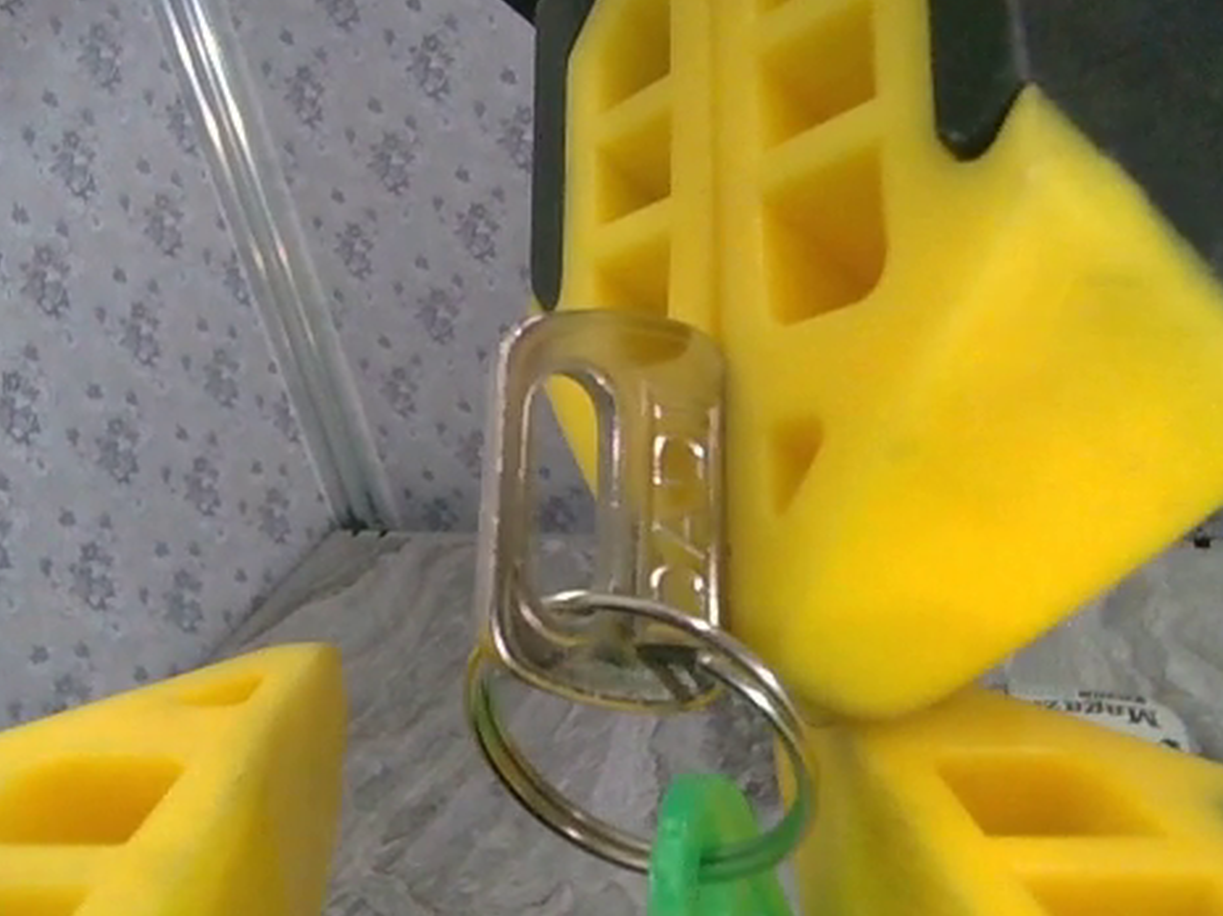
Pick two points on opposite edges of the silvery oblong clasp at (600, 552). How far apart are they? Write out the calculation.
Physical size ≈ 2.4 cm
Opposite edges: (600, 311), (600, 704)
Size in pixels = 704 - 311 = 393 px
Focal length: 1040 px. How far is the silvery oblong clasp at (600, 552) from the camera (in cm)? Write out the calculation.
Distance = focal length × physical size / size in pixels = 1040 × 2.4 / 393 = 6.4 cm
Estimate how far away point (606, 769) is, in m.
0.554
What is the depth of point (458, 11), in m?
0.735
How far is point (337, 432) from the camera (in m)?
0.916
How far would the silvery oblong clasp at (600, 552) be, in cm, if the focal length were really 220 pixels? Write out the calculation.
Distance = focal length × physical size / size in pixels = 220 × 2.4 / 393 = 1.3 cm
